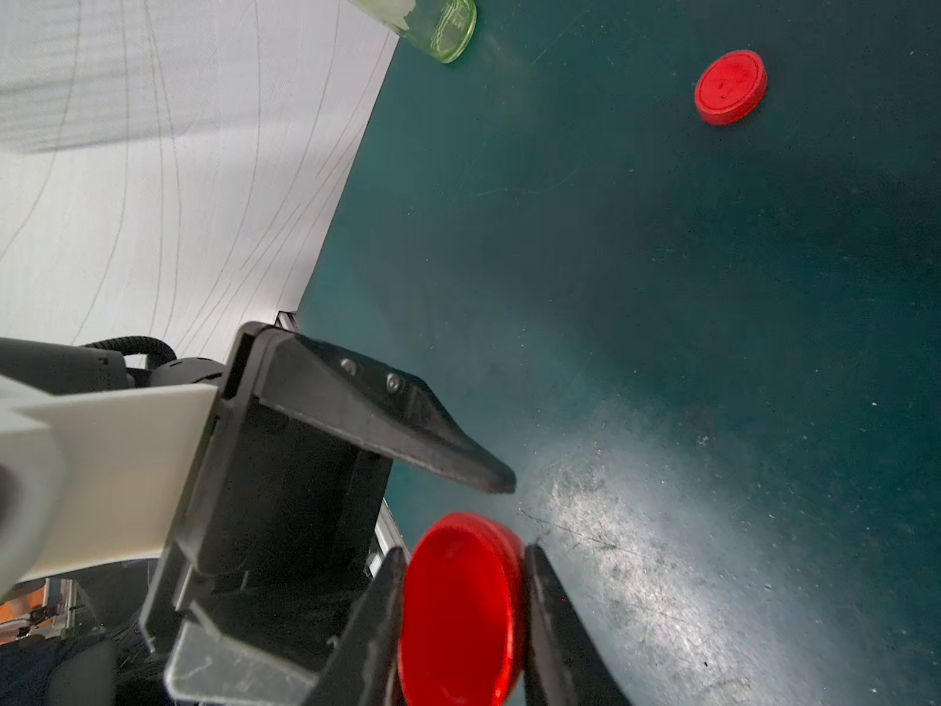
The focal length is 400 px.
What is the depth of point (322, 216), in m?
0.577
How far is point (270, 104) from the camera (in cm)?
47.1
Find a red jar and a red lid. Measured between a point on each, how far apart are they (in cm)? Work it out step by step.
Red jar: pixel (462, 610), depth ≈ 8.7 cm
Red lid: pixel (730, 87), depth ≈ 22.5 cm
Gap across the image ≈ 24.6 cm
Depth gap = 22.5 - 8.7 = 13.8 cm
Straight-line distance = sqrt(gap across the image^2 + depth gap^2) = sqrt(24.6^2 + 13.8^2) = 28.2 cm
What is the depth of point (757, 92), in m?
0.219
